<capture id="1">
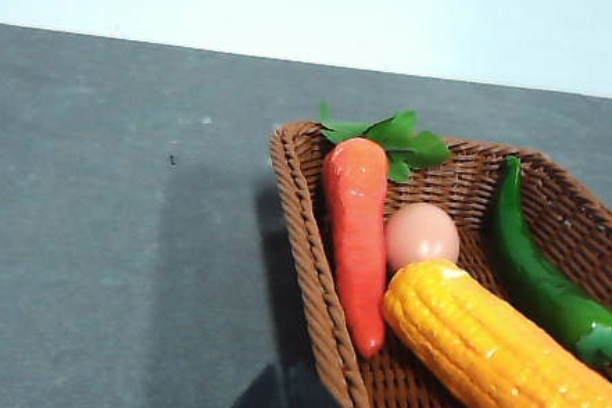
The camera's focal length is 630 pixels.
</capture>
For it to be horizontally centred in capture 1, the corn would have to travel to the left.
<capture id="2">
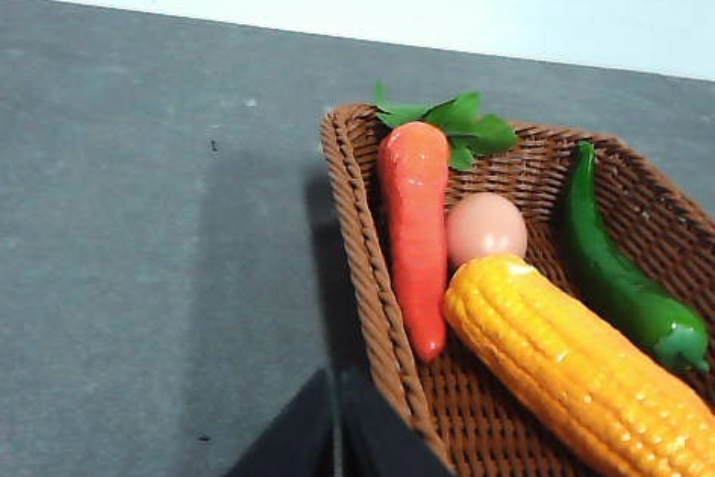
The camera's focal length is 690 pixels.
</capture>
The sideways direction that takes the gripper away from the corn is left.
